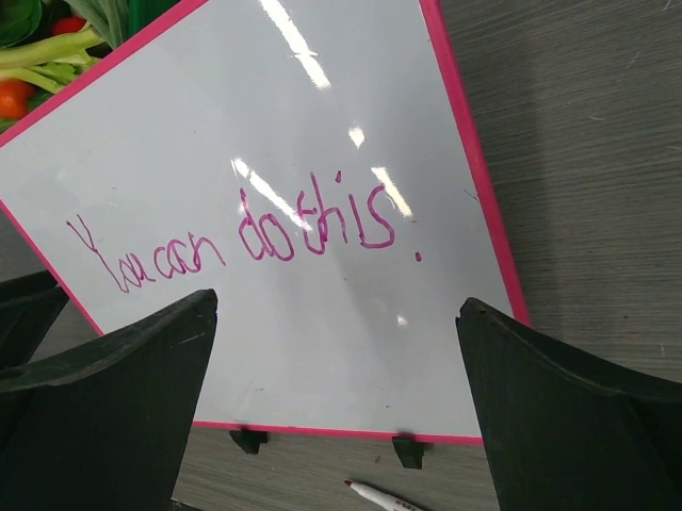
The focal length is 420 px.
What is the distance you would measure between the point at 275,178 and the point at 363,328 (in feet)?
0.321

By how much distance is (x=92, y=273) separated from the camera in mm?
316

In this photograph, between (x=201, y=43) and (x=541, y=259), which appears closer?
(x=201, y=43)

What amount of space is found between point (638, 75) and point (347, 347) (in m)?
0.238

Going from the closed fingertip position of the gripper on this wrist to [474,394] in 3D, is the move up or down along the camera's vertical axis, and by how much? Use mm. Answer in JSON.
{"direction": "down", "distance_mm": 26}

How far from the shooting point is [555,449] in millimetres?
82

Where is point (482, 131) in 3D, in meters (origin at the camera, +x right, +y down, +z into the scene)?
(0.097, -0.086, 0.289)

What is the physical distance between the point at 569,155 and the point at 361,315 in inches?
6.55

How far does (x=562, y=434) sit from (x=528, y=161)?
0.760ft

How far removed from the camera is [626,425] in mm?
61

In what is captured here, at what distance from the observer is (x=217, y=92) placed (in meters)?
0.205

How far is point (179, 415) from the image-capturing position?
0.388 ft

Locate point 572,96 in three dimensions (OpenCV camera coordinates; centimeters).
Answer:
(14.6, -10.1, 26.2)

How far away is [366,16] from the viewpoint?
16.4 centimetres

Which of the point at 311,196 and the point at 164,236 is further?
the point at 164,236

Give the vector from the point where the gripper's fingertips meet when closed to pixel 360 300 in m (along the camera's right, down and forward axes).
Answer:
(0.013, 0.007, 0.080)

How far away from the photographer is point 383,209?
0.637ft

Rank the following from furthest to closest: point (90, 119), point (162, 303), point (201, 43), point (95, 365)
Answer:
point (162, 303) → point (90, 119) → point (201, 43) → point (95, 365)

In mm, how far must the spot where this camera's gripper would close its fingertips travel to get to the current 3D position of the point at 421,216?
65

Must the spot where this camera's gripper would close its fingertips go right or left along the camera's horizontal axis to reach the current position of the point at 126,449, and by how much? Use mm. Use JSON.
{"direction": "left", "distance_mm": 44}

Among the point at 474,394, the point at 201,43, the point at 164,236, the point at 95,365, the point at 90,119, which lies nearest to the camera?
the point at 95,365

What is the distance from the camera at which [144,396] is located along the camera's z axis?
0.097 m

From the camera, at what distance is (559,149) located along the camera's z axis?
26.5 centimetres

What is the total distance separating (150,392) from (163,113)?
0.167 m

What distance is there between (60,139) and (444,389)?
0.273 meters

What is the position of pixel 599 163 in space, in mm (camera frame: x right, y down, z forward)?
(158, -56, 254)
